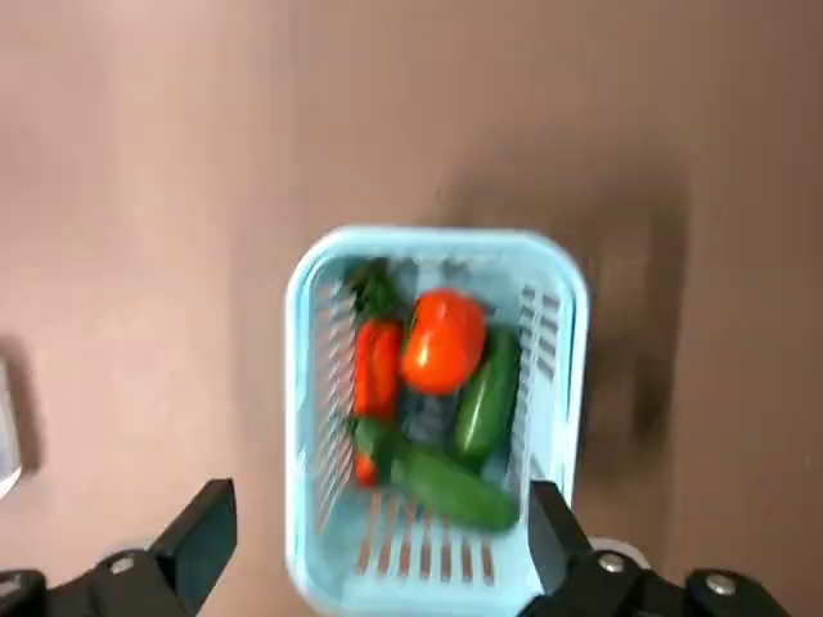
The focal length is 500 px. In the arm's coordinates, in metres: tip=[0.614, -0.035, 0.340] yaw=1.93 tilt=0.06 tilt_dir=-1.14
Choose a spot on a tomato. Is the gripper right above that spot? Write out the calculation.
Tomato: at (445, 341)
Going straight down, the gripper lands at: (423, 339)
Error right in the picture ≈ 0.019 m
Error up in the picture ≈ -0.002 m
Picture right, in the arm's axes = (cos(yaw), sin(yaw)) = (cos(1.93), sin(1.93)) = (-0.352, 0.936)
Picture up, in the arm's axes = (-sin(yaw), cos(yaw)) = (-0.936, -0.352)
Move = error right × picture right + error up × picture up = 0.019 × (-0.352, 0.936) + (-0.002) × (-0.936, -0.352) = (-0.005, 0.018) m
Target = tip + move = (0.614, -0.035) + (-0.005, 0.018) = (0.609, -0.017) m
Length of the move = √((-0.005)² + 0.018²) = 0.019 m
Lined up (within 0.02 m)? 0.019 < 0.02, so yes
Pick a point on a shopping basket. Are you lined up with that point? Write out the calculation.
Shopping basket: at (305, 423)
Going straight down, the gripper lands at: (423, 339)
Error right in the picture ≈ -0.080 m
Error up in the picture ≈ -0.049 m
Picture right, in the arm's axes = (cos(yaw), sin(yaw)) = (cos(1.93), sin(1.93)) = (-0.352, 0.936)
Picture up, in the arm's axes = (-sin(yaw), cos(yaw)) = (-0.936, -0.352)
Move = error right × picture right + error up × picture up = -0.080 × (-0.352, 0.936) + (-0.049) × (-0.936, -0.352) = (0.074, -0.058) m
Target = tip + move = (0.614, -0.035) + (0.074, -0.058) = (0.688, -0.093) m
Length of the move = √(0.074² + (-0.058)²) = 0.094 m
Lined up (within 0.02 m)? 0.094 ≥ 0.02, so no
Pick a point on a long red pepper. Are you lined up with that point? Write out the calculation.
Long red pepper: at (374, 366)
Going straight down, the gripper lands at: (423, 339)
Error right in the picture ≈ -0.045 m
Error up in the picture ≈ -0.032 m
Picture right, in the arm's axes = (cos(yaw), sin(yaw)) = (cos(1.93), sin(1.93)) = (-0.352, 0.936)
Picture up, in the arm's axes = (-sin(yaw), cos(yaw)) = (-0.936, -0.352)
Move = error right × picture right + error up × picture up = -0.045 × (-0.352, 0.936) + (-0.032) × (-0.936, -0.352) = (0.046, -0.031) m
Target = tip + move = (0.614, -0.035) + (0.046, -0.031) = (0.660, -0.066) m
Length of the move = √(0.046² + (-0.031)²) = 0.055 m
Lined up (within 0.02 m)? 0.055 ≥ 0.02, so no
